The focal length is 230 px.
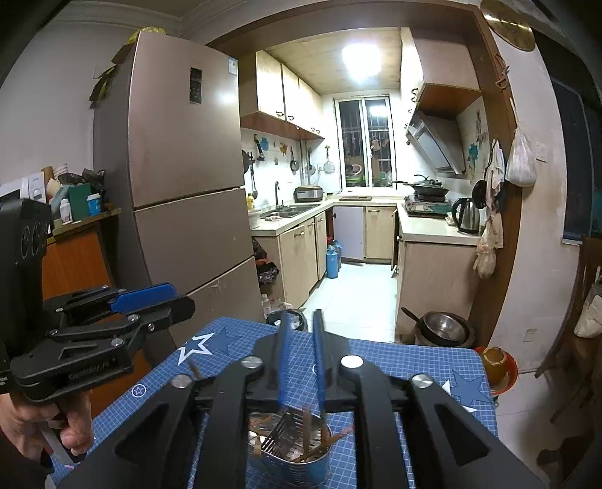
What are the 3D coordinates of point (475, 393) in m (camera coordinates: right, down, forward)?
(0.360, 0.283, 0.309)

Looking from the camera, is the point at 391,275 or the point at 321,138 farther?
the point at 321,138

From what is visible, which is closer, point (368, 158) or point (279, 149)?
point (279, 149)

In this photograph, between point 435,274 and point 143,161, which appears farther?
point 435,274

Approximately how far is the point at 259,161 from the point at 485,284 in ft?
7.29

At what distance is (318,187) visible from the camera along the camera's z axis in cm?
288.7

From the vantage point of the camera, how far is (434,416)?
0.05 metres

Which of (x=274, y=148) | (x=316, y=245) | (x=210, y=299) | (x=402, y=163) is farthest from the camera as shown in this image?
(x=402, y=163)

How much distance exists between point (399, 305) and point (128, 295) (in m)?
1.49

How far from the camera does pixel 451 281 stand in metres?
1.19

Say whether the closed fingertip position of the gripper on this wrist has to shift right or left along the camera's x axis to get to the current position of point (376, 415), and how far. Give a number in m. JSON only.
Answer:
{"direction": "right", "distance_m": 0.021}

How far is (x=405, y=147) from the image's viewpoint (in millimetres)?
2638

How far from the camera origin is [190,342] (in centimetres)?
58.7

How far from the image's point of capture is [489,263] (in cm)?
86.9

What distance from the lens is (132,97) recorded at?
0.46 m

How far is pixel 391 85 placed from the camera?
219.3 cm

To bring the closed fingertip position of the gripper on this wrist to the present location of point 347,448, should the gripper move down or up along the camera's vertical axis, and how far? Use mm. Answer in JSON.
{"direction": "down", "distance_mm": 281}

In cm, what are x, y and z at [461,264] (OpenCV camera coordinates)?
(94.3, 5.1, 112.4)

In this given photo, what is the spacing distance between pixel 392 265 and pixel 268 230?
153.4 centimetres

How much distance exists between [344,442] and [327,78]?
10.047 feet

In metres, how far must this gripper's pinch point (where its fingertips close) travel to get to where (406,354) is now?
0.47

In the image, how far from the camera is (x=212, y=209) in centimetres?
87.9

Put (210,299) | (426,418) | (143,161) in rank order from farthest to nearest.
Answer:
(210,299)
(143,161)
(426,418)

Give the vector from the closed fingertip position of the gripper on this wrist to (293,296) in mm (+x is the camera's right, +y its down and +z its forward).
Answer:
(-57, 288, 1702)

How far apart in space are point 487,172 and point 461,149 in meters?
0.80

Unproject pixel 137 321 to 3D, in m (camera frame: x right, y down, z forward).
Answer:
(-0.097, 0.039, 0.109)

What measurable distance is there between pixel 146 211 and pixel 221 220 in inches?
13.79
